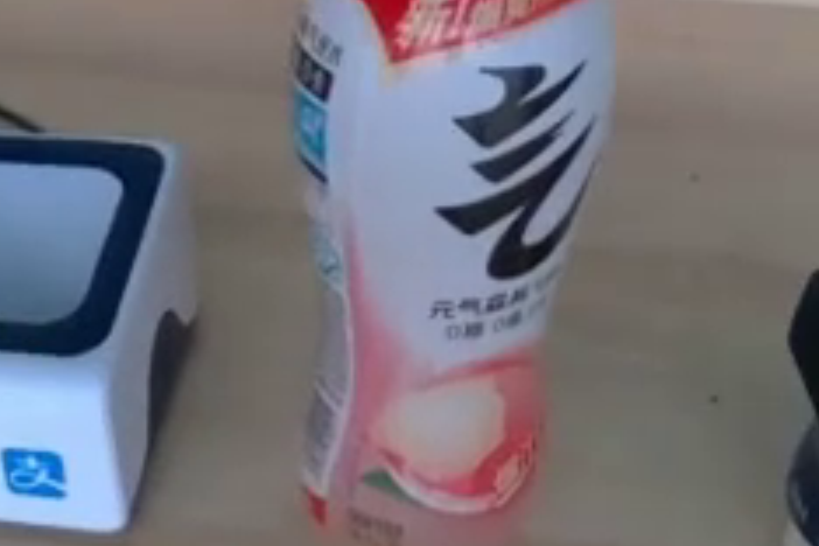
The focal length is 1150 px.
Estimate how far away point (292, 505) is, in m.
0.332
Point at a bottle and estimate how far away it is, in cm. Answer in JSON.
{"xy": [456, 29], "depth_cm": 20.2}
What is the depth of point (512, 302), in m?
0.244
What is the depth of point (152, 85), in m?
0.525
